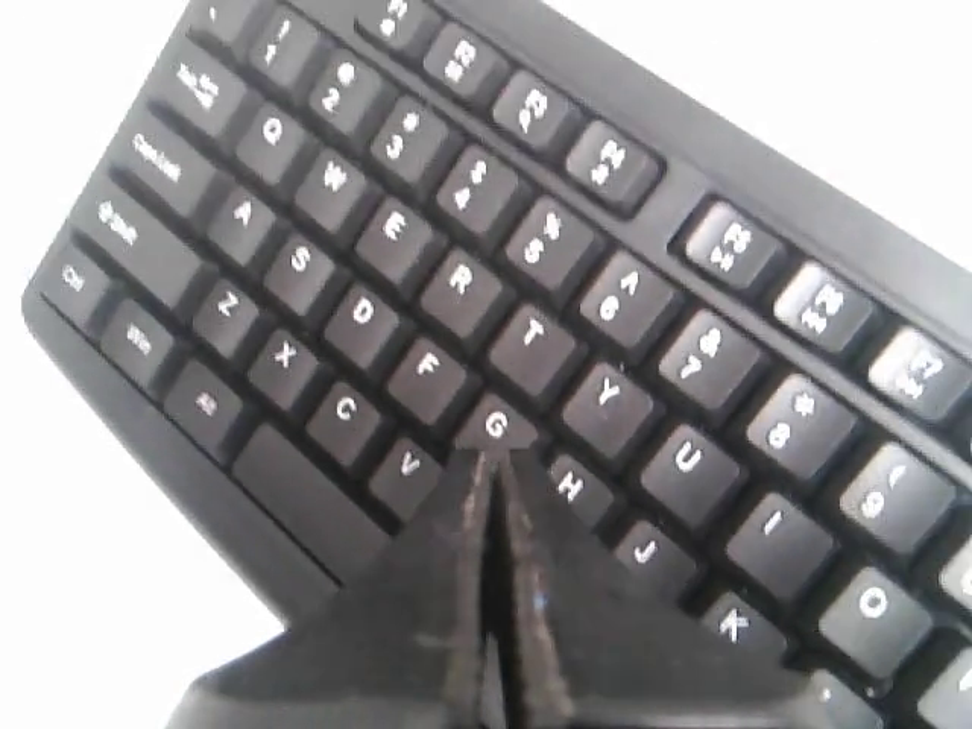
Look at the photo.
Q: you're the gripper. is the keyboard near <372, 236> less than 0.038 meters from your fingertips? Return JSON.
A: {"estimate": false}
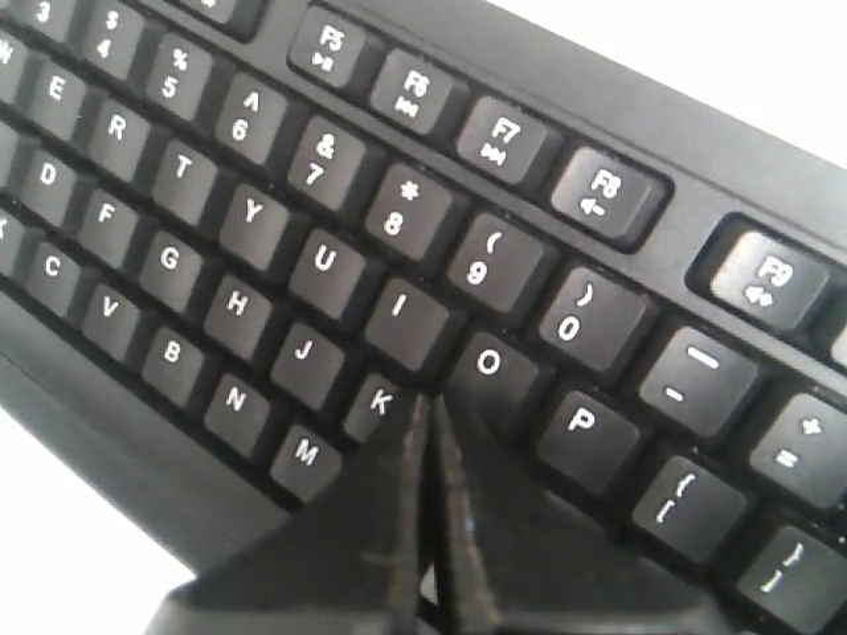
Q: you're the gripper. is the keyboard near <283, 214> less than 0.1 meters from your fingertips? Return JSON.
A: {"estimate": true}
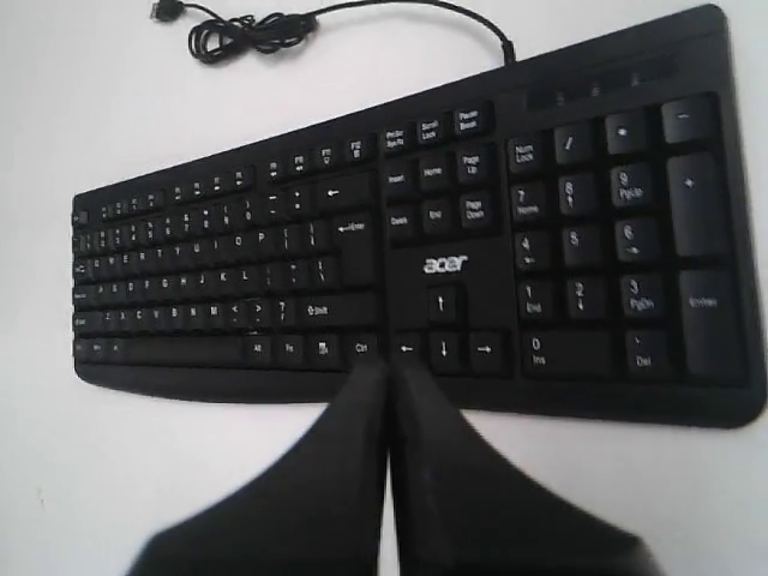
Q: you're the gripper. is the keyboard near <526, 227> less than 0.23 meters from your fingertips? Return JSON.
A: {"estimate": true}
